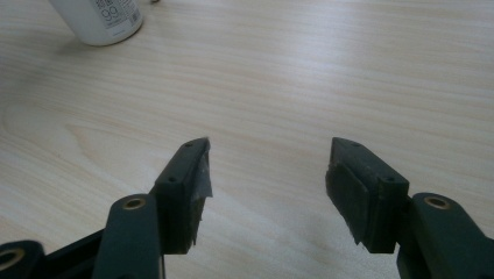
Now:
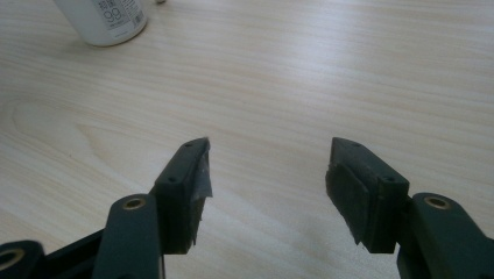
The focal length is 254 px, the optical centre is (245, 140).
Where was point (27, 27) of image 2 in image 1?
[22, 29]
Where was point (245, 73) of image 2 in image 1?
[238, 72]
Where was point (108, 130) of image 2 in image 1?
[98, 130]
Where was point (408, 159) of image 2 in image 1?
[405, 156]
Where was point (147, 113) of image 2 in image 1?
[138, 112]
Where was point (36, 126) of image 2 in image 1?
[26, 126]
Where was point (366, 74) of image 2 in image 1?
[361, 71]
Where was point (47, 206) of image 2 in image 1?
[32, 207]
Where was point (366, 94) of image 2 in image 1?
[361, 91]
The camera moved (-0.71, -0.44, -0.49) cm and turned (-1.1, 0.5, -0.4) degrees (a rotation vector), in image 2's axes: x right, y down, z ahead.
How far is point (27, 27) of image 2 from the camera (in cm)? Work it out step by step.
Same point in image 1: (22, 29)
Lens distortion: small
Corrected for the turn = (22, 29) rotated by (1.1, -0.5, 0.4) degrees = (17, 21)
Shift in x = 17 - 27 = -10 px
Pixels from centre = 17 - 245 = -228 px
Depth = (focal length * move right - pixels from centre * move ahead) / shift = (254 * (-0.71) - (-228) * (-0.49)) / (-10) = (-180.34 - 111.72) / (-10) = -292.06 / (-10) = 29.2 cm
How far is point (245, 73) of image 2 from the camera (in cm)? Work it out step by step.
Same point in image 1: (238, 72)
Lens distortion: small
Corrected for the turn = (238, 72) rotated by (1.1, -0.5, 0.4) degrees = (236, 67)
Shift in x = 236 - 245 = -9 px, too small to triangulate
Estimated depth ≈ 20.8 cm
